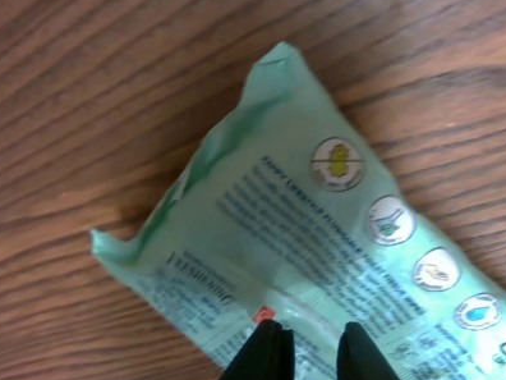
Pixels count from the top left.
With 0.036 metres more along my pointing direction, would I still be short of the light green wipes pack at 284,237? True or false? False.
